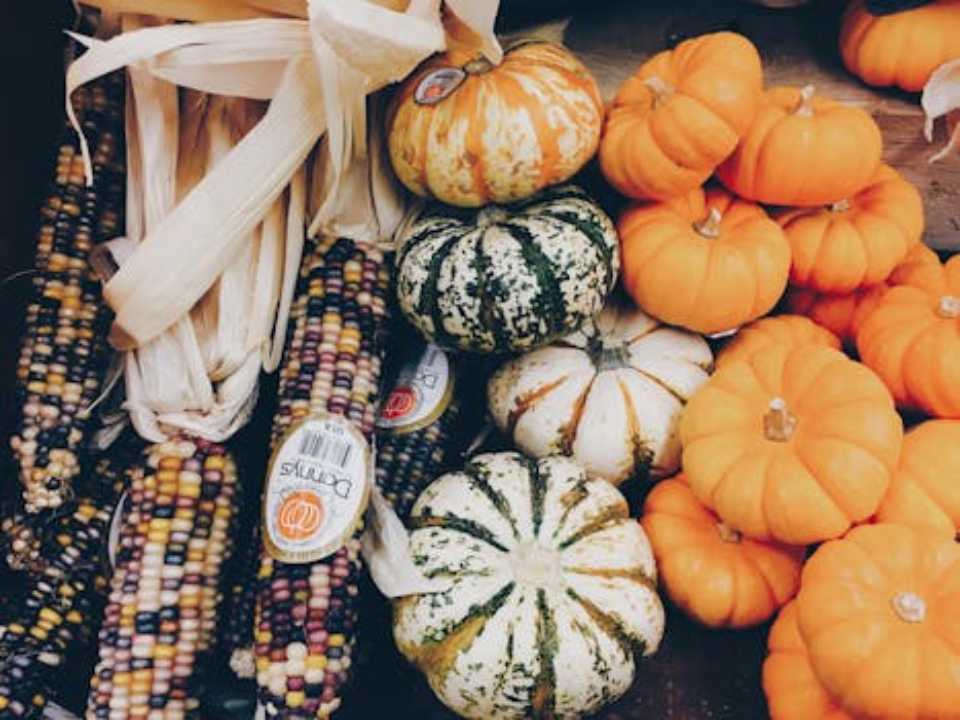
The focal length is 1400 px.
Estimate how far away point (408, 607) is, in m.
0.476
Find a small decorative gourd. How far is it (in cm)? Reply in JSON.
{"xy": [603, 396], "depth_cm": 52.3}
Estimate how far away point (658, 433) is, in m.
0.520
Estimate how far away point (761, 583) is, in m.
0.496
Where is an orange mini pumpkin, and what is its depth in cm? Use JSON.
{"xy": [792, 443], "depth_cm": 48.0}
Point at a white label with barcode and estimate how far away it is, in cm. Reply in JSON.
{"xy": [315, 488], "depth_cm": 47.8}
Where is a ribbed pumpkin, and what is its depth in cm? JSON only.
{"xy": [506, 270], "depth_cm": 49.4}
